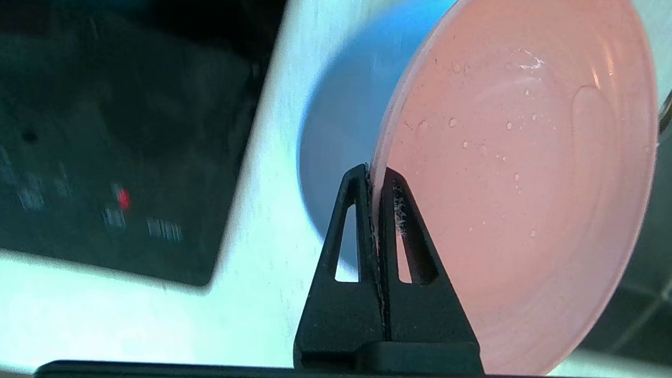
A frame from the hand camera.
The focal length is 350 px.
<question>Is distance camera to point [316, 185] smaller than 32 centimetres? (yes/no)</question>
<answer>Yes.</answer>
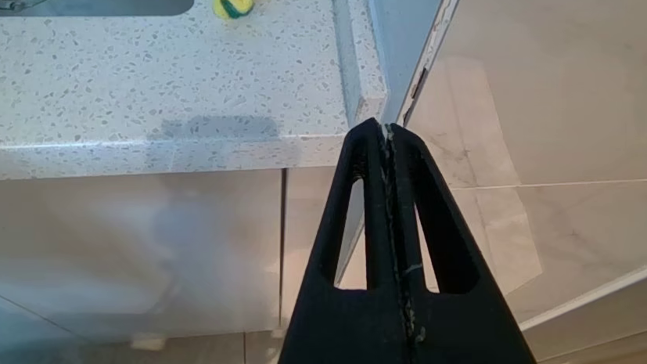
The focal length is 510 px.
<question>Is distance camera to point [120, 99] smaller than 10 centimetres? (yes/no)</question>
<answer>No.</answer>
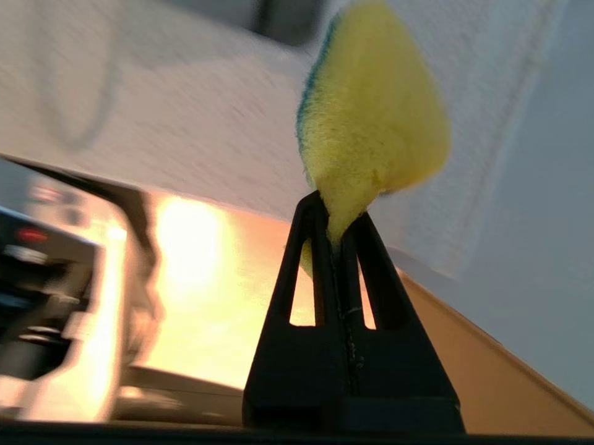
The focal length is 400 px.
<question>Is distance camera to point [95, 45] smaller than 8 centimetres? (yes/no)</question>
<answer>No.</answer>
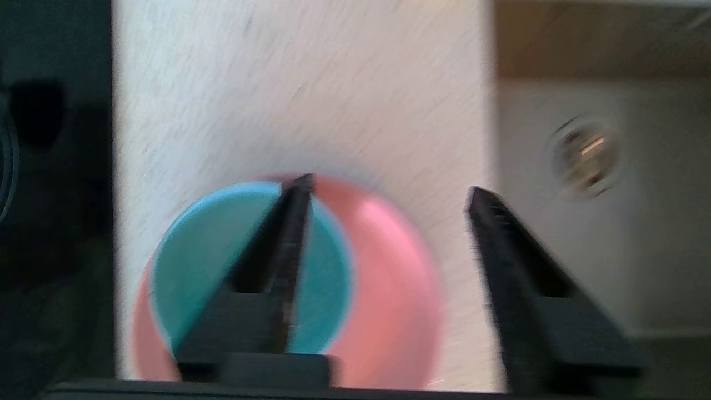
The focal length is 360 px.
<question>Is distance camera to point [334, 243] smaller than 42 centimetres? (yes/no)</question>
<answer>Yes.</answer>
